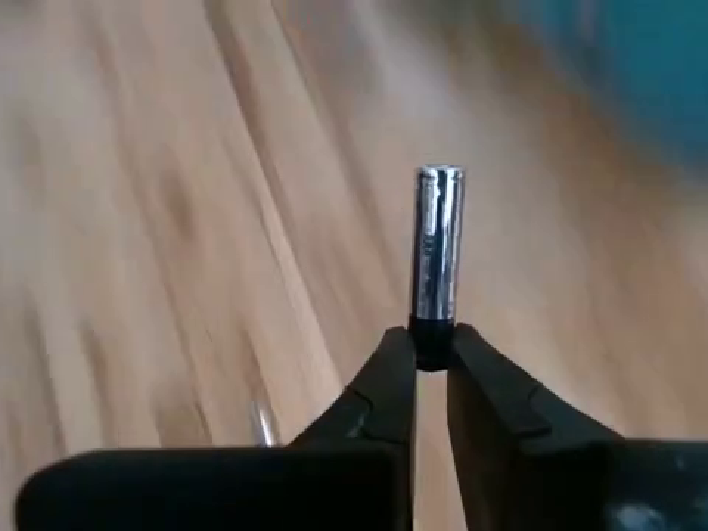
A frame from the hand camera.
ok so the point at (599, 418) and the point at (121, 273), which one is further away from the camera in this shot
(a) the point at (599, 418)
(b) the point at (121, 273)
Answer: b
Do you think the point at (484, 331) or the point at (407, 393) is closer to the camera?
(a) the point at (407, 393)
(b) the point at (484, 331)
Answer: a
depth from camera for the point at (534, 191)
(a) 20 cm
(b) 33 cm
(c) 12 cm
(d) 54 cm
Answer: a
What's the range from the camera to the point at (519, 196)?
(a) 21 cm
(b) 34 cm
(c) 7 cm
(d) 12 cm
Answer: a
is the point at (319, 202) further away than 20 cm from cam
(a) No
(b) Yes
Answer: b
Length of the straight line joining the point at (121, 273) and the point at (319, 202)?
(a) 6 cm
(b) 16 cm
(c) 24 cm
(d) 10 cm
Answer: b
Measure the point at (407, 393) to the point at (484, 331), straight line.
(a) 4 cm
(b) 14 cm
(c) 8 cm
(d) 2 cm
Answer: b
